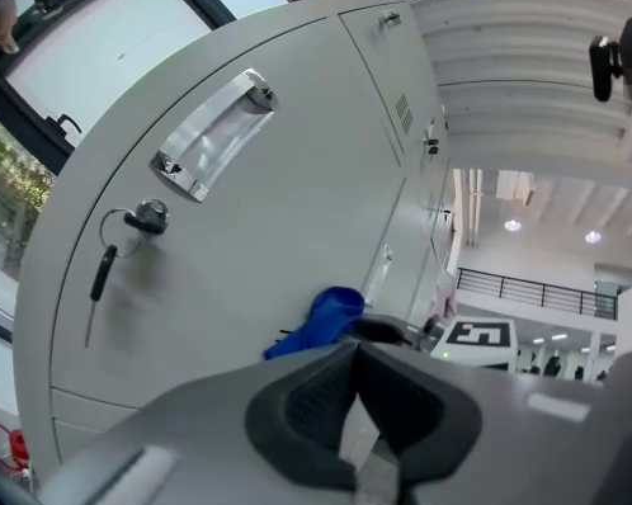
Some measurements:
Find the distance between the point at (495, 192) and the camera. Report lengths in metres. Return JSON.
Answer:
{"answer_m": 3.587}
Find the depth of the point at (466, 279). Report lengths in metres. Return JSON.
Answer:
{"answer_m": 5.083}
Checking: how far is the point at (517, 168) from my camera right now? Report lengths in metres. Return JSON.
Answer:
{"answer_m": 1.018}
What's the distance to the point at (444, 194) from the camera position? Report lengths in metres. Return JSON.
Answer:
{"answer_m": 0.609}
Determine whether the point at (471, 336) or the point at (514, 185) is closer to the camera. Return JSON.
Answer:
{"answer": "point at (471, 336)"}
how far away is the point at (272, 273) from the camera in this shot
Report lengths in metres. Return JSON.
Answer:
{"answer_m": 0.175}
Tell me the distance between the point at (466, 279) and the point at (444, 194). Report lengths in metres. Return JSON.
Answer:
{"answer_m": 6.389}
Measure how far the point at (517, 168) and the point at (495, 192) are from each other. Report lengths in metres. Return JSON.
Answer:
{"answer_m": 4.032}
